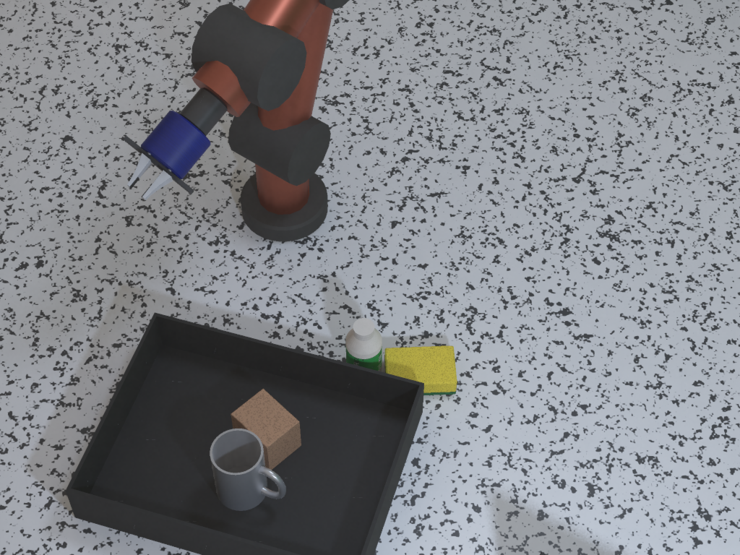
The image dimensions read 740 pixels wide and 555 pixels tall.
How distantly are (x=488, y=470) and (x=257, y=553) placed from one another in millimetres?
347

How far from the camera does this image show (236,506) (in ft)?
6.26

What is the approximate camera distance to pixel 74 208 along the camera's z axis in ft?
7.36

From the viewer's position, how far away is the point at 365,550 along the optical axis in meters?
1.80

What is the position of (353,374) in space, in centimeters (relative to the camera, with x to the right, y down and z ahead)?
(-2.3, 13.5, 198.4)

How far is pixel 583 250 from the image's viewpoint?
2.19 metres

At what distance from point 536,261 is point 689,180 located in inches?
11.99

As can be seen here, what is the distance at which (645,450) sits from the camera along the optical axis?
197.7cm

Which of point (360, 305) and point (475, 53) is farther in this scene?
point (475, 53)

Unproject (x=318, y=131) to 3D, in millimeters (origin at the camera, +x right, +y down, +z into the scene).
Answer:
(-75, -213, 2075)

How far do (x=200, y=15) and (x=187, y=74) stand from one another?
147 mm

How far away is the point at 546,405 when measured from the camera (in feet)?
6.63

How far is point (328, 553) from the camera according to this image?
6.165 ft

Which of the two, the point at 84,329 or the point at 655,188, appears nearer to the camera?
the point at 84,329

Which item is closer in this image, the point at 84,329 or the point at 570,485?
the point at 570,485

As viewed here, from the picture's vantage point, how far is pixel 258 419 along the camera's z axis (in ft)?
6.33

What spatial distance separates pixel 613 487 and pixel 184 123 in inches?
29.77

